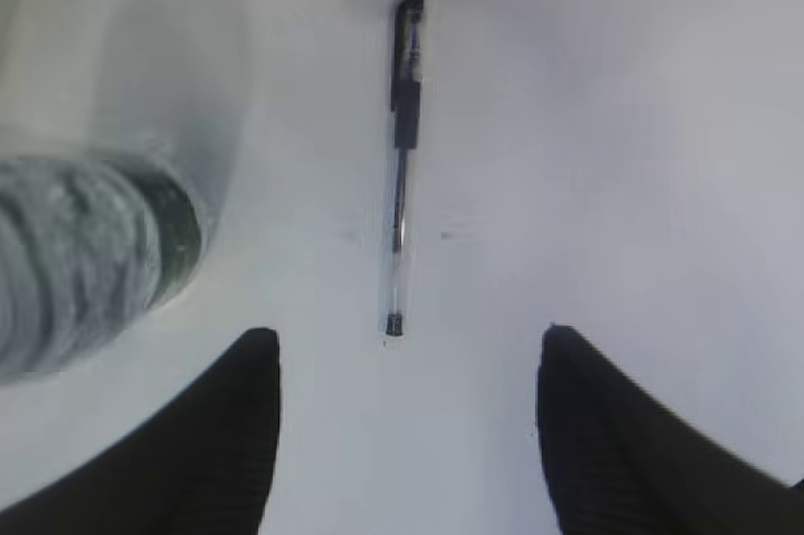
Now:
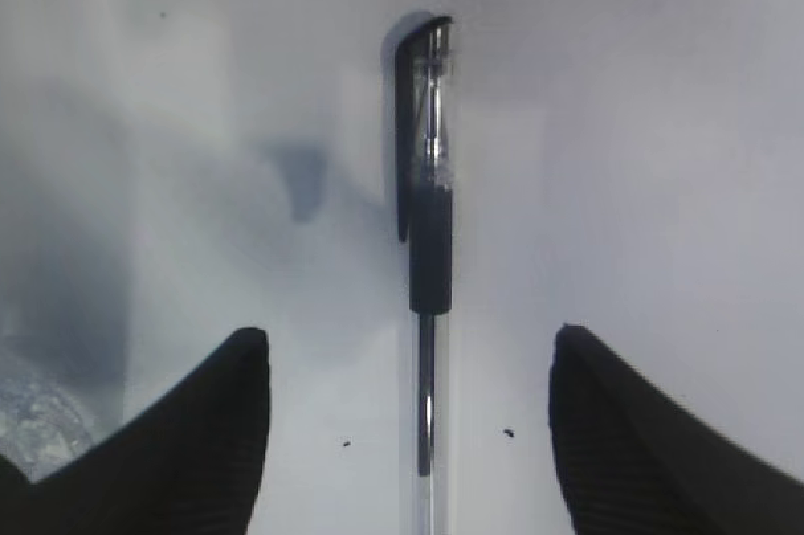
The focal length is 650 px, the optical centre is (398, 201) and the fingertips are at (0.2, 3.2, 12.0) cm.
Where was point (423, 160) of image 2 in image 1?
[407, 63]
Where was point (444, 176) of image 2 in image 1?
[418, 72]
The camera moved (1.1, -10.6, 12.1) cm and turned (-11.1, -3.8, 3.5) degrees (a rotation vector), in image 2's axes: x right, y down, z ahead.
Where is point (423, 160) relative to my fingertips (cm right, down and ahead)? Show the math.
In image 1: (407, 63)
Lens distortion: small
Corrected for the turn = (407, 63) rotated by (11.1, 3.8, -3.5) degrees = (439, -78)
Shift in y = -78 − 160 = -238 px
Pixels from centre = -78 − 201 = -279 px
Depth = (focal length × move down − pixels from centre × move ahead) / shift = (650 × (-10.6) − (-279) × 12.1) / (-238) = (-6890 − (-3375.9)) / (-238) = -3514.1 / (-238) = 14.8 cm
Right of the camera = (x − centre x) × depth / focal length = (423 − 398) × 14.8 / 650 = 0.6 cm
Down from the camera = (y − centre y) × depth / focal length = (160 − 201) × 14.8 / 650 = -0.9 cm
Offset = (right, down, depth) − fingertips = (0.6, -0.9, 14.8) − (0.2, 3.2, 12.0) = (0.4, -4.1, 2.8) cm
Between the fingers? no
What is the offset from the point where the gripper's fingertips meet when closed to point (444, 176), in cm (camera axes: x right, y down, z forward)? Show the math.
In image 1: (418, 72)
Lens distortion: small
Corrected for the turn = (418, 72) rotated by (11.1, 3.8, -3.5) degrees = (451, -69)
Shift in y = -69 − 176 = -245 px
Pixels from centre = -69 − 201 = -270 px
Depth = (focal length × move down − pixels from centre × move ahead) / shift = (650 × (-10.6) − (-270) × 12.1) / (-245) = (-6890 − (-3267)) / (-245) = -3623 / (-245) = 14.8 cm
Right of the camera = (x − centre x) × depth / focal length = (444 − 398) × 14.8 / 650 = 1.0 cm
Down from the camera = (y − centre y) × depth / focal length = (176 − 201) × 14.8 / 650 = -0.6 cm
Offset = (right, down, depth) − fingertips = (1.0, -0.6, 14.8) − (0.2, 3.2, 12.0) = (0.8, -3.8, 2.8) cm
Between the fingers? no
